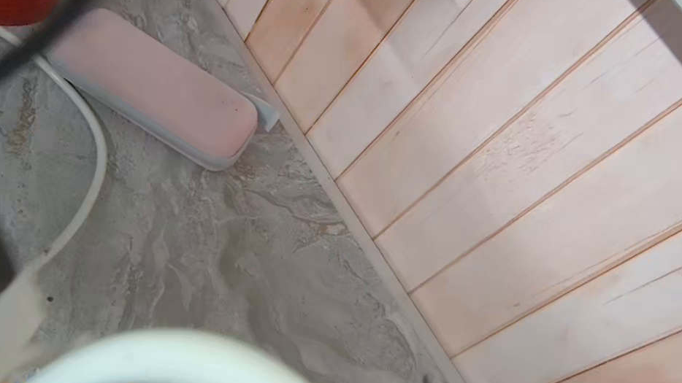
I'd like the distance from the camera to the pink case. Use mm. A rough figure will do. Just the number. 416
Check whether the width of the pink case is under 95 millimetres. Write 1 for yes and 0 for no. 1
